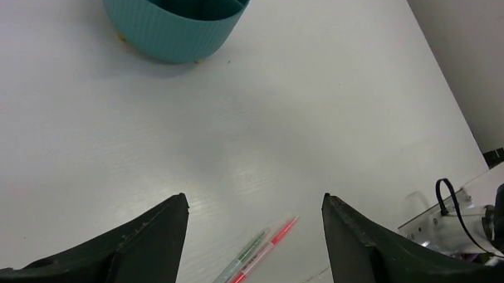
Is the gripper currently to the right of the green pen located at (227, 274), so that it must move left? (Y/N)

Y

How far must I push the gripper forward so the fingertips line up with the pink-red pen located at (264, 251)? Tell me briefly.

7.5 cm more.

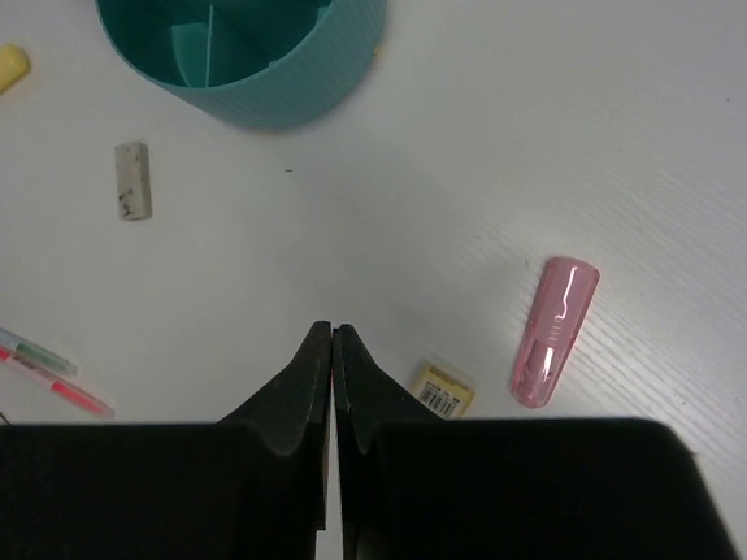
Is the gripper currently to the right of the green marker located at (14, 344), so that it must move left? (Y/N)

Y

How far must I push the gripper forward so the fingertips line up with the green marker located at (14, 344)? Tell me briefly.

13.0 cm more.

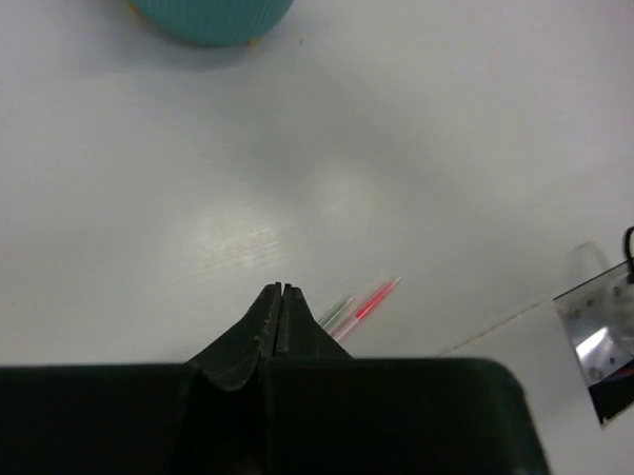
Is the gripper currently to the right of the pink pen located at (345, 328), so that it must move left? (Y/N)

N

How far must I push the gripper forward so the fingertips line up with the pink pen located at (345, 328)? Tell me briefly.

7.1 cm more.

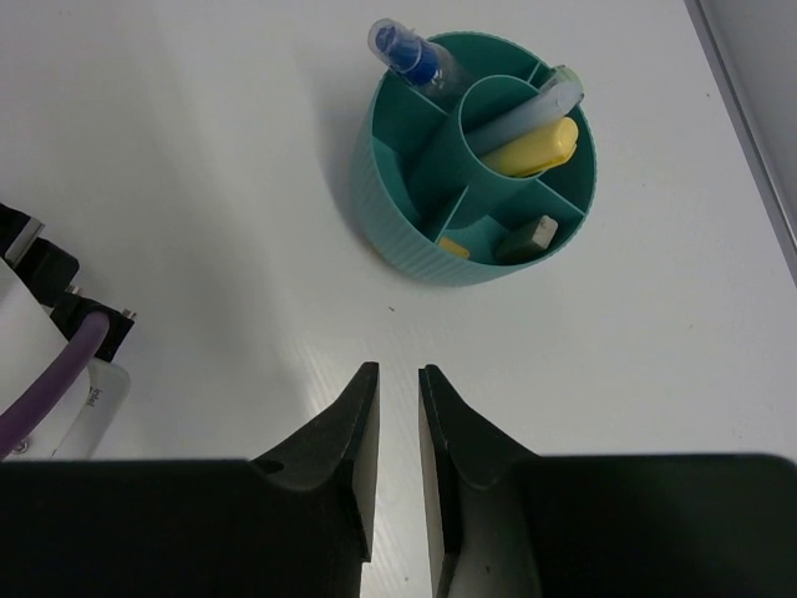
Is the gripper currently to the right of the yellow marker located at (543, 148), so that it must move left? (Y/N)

N

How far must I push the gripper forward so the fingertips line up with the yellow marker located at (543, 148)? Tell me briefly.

14.8 cm more.

